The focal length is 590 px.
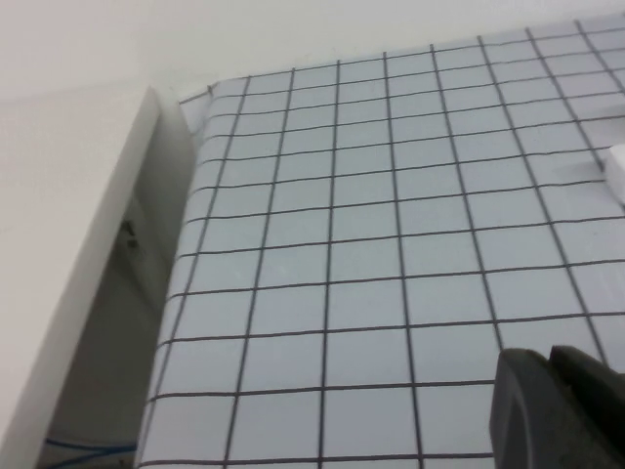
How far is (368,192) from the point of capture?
16.04 inches

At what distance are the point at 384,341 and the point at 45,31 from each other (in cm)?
46.6

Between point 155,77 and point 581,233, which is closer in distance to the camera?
point 581,233

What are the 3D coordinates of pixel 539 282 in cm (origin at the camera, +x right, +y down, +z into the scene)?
(12.0, 2.3, 31.9)

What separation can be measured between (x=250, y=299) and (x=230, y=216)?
0.284 ft

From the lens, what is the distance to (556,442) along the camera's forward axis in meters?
0.077

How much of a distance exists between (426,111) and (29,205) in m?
0.319

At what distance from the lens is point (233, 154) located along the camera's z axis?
1.564ft

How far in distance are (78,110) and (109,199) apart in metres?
0.164

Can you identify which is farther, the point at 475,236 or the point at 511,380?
the point at 475,236

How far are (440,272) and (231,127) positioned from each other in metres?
0.254

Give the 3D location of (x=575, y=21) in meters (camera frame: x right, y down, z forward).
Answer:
(0.246, -0.204, 0.563)

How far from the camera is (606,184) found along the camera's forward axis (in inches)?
14.67

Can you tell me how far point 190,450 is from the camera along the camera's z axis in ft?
0.908

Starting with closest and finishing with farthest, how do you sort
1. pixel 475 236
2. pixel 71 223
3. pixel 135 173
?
pixel 475 236
pixel 71 223
pixel 135 173

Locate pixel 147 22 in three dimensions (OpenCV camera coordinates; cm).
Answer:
(-15.6, -20.3, 56.3)

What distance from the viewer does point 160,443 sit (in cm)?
28.3

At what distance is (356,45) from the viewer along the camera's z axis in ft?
1.888

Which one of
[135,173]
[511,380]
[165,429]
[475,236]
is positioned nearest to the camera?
[511,380]

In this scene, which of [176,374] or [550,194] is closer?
[176,374]

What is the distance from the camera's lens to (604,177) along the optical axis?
0.377 m

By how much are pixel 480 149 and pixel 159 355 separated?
260 mm

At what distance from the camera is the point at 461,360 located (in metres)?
0.289
